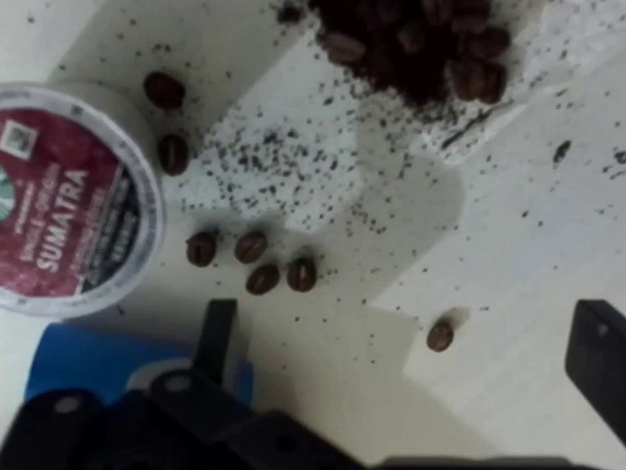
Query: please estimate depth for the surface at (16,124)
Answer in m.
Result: It's roughly 0.115 metres from the lens.
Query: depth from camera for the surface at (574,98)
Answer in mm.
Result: About 172 millimetres from the camera.
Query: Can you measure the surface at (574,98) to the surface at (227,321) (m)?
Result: Approximately 0.110 metres.
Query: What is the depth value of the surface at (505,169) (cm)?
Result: About 17.8 centimetres.
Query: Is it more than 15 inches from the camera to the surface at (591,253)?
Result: No
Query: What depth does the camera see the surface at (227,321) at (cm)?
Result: Depth: 14.4 centimetres.
